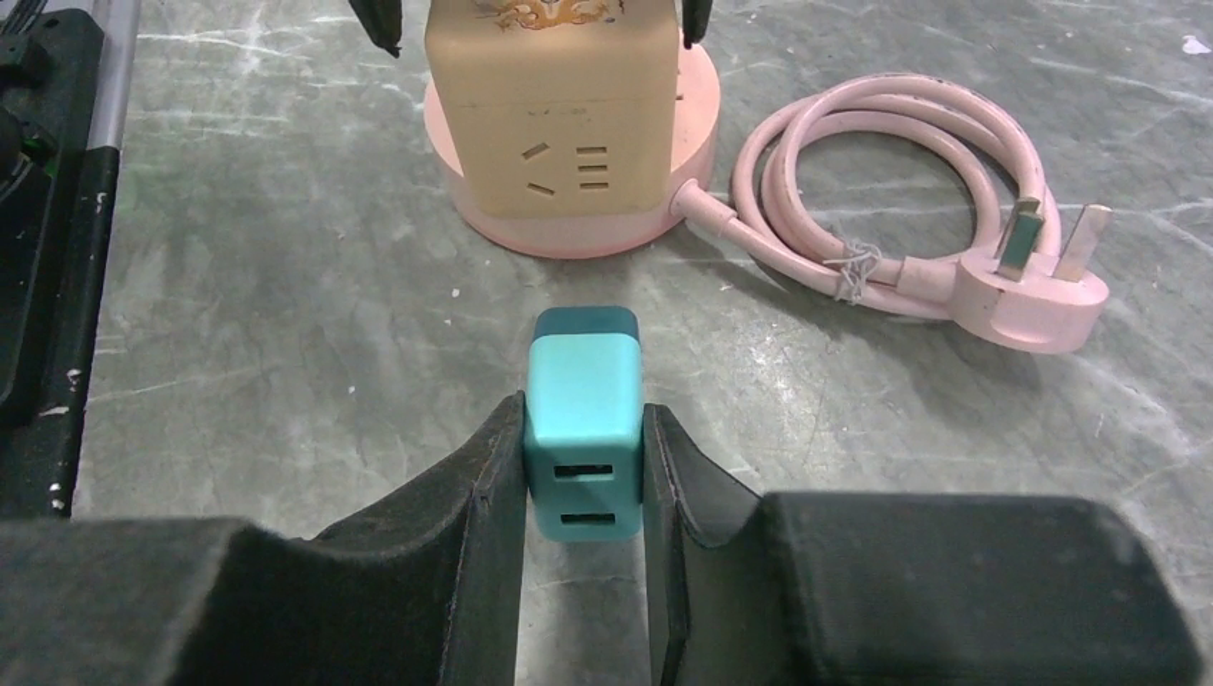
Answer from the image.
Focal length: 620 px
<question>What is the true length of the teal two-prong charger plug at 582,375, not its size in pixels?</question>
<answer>55 mm</answer>
